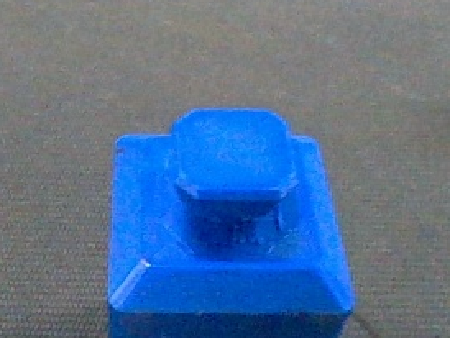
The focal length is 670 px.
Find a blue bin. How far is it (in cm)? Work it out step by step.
Location: (229, 283)
Opposite edges: (109, 275), (348, 275)
Size in the image = 348 − 109 = 239 px
Real size ≈ 4.2 cm
Distance = focal length × real size ÷ size in the image = 670 × 4.2 ÷ 239 = 11.8 cm
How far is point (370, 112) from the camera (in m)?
0.26
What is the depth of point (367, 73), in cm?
27.3
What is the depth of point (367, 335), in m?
0.19
